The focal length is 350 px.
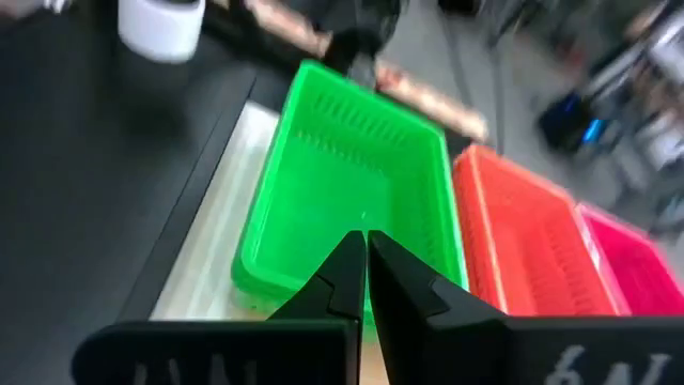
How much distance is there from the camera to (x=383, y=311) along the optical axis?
0.289 feet

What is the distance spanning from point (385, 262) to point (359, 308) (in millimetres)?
20

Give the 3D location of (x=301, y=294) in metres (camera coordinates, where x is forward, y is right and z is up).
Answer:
(0.071, -0.006, -0.020)

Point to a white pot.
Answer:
[161, 27]

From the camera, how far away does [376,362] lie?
8.06 inches

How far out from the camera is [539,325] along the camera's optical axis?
0.038 m

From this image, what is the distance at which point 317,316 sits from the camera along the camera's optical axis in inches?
2.47

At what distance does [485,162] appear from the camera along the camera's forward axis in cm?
27.2

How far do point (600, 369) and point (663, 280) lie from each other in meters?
0.374

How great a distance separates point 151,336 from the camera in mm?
38

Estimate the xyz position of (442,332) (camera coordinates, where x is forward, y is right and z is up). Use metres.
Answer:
(0.052, 0.016, -0.020)

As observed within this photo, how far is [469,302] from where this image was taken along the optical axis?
0.066 m

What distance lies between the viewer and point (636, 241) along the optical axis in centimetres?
31.7
